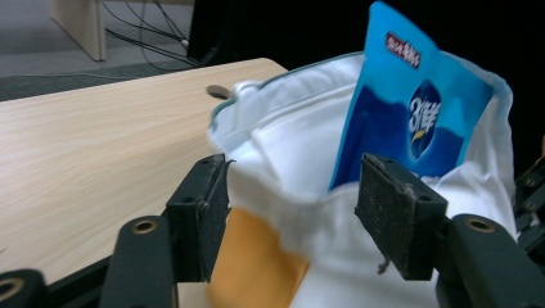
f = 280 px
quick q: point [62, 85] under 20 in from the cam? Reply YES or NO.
NO
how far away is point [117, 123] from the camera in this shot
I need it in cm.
37.7 cm
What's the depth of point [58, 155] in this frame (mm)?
310 mm
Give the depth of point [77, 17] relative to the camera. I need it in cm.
149.2 cm
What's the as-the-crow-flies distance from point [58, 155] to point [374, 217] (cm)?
35.1 cm
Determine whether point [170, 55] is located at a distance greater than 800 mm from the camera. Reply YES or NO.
YES
